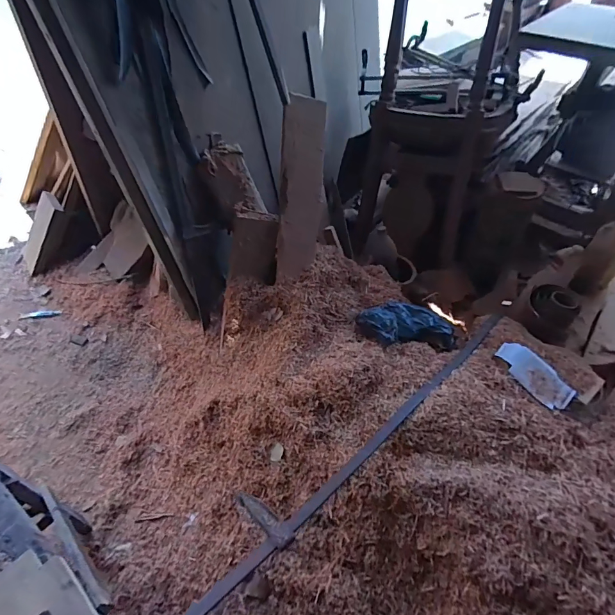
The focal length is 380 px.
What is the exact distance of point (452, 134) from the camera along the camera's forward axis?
1362 mm

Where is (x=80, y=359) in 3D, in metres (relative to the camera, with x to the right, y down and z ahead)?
(-0.838, 0.193, 1.419)

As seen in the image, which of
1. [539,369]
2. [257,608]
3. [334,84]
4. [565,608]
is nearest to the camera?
[565,608]

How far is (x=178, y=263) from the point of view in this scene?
3.673 feet

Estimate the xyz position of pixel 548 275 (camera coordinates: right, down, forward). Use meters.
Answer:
(0.928, -0.125, 1.483)

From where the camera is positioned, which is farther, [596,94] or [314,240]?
[596,94]

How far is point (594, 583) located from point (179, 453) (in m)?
0.998

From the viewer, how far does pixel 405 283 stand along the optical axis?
4.622 feet

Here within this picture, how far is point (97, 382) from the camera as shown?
1370 mm

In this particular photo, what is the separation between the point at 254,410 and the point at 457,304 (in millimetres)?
902

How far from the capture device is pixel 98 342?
4.851 feet

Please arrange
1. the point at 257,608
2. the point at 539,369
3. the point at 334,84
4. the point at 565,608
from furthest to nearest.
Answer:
the point at 334,84 → the point at 539,369 → the point at 257,608 → the point at 565,608

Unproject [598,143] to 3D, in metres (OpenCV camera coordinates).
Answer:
(1.435, -0.806, 1.895)

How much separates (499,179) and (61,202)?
169.8cm

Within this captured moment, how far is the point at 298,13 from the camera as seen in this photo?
1268 millimetres

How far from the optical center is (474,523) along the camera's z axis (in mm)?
760

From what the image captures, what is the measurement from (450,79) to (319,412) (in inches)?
50.35

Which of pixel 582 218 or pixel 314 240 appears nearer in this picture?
pixel 314 240

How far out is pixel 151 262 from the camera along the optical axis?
1557mm

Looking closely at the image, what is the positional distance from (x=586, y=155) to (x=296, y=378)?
200.0 centimetres

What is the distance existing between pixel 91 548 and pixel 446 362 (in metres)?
1.088

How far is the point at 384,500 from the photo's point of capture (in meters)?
0.811

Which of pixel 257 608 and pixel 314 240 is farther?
pixel 314 240
